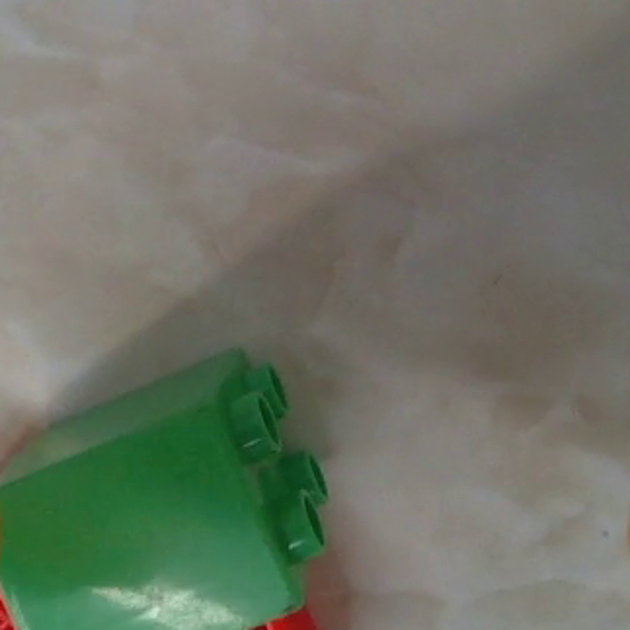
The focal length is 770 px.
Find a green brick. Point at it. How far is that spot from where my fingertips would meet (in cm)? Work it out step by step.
Where the fingertips would meet: at (315, 502), depth ~ 9.3 cm
Green brick: at (160, 517), depth ~ 10.3 cm
Ahead = object depth - fingertip depth = 10.3 - 9.3 = 1.0 cm
Right of the fingertips ~ -2.1 cm
Down from the fingertips ~ 0.6 cm
Straight-line distance = sqrt(ahead**2 + right**2 + down**2) = sqrt(1.0**2 + (-2.1)**2 + 0.6**2) = 2.4 cm
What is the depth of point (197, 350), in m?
0.134
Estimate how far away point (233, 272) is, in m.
0.133
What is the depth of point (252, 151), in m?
0.131
